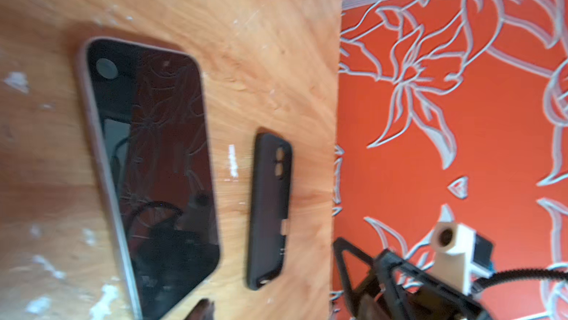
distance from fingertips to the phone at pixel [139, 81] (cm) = 13
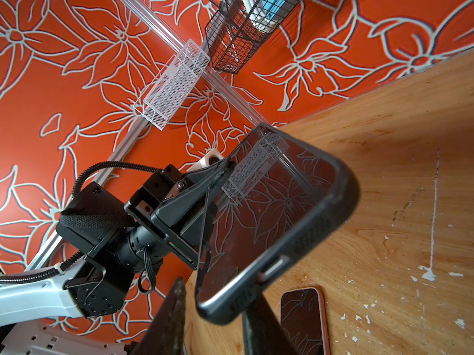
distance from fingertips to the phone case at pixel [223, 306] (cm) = 3
